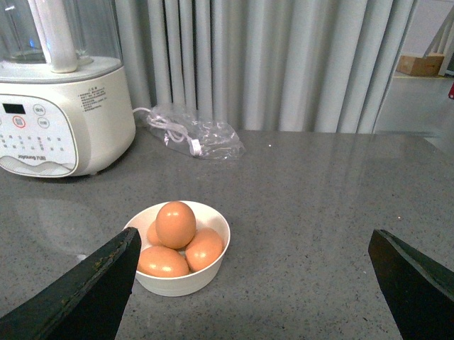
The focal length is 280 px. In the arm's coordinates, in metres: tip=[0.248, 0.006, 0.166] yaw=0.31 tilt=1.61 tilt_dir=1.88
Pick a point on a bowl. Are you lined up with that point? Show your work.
Bowl: pixel (208, 217)
Spot straight below the gripper: below the picture
Gap right in the picture ~ -0.033 m
Gap up in the picture ~ 0.204 m
Picture right, in the arm's axes = (cos(yaw), sin(yaw)) = (cos(0.31), sin(0.31)) = (0.952, 0.305)
Picture up, in the arm's axes = (-sin(yaw), cos(yaw)) = (-0.305, 0.952)
Move = gap right * picture right + gap up * picture up = -0.033 * (0.952, 0.305) + 0.204 * (-0.305, 0.952) = (-0.094, 0.184) m
Goal = tip + move = (0.248, 0.006) + (-0.094, 0.184) = (0.154, 0.190) m
Length of the move = sqrt((-0.094)**2 + 0.184**2) = 0.207 m
Lined up (within 0.02 m)? 0.207 >= 0.02, so no
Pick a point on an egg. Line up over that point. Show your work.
Egg: pixel (175, 219)
Spot straight below the gripper: below the picture
Gap right in the picture ~ -0.063 m
Gap up in the picture ~ 0.157 m
Picture right, in the arm's axes = (cos(yaw), sin(yaw)) = (cos(0.31), sin(0.31)) = (0.952, 0.305)
Picture up, in the arm's axes = (-sin(yaw), cos(yaw)) = (-0.305, 0.952)
Move = gap right * picture right + gap up * picture up = -0.063 * (0.952, 0.305) + 0.157 * (-0.305, 0.952) = (-0.108, 0.130) m
Goal = tip + move = (0.248, 0.006) + (-0.108, 0.130) = (0.140, 0.136) m
Length of the move = sqrt((-0.108)**2 + 0.130**2) = 0.169 m
Lined up before moving (within 0.02 m)? 0.169 >= 0.02, so no
